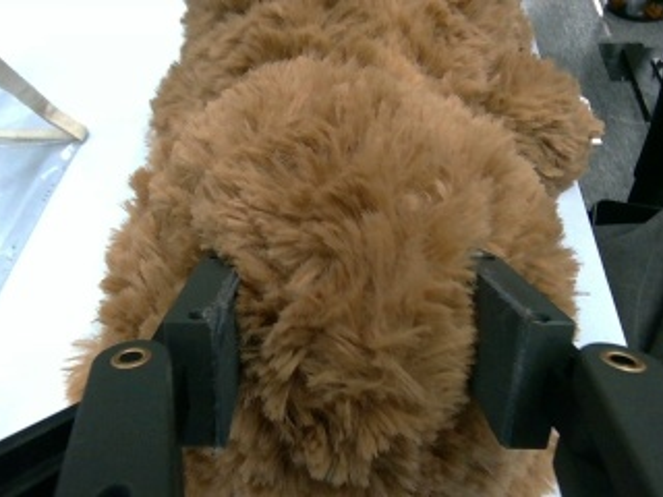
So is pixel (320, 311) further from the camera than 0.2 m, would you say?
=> no
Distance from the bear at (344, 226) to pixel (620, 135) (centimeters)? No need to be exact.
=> 130 cm
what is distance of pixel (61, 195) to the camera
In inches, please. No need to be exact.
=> 10 in
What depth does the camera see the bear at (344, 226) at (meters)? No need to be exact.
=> 0.09 m
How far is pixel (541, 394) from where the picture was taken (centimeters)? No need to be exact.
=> 7 cm
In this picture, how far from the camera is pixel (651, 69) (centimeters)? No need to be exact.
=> 124 cm
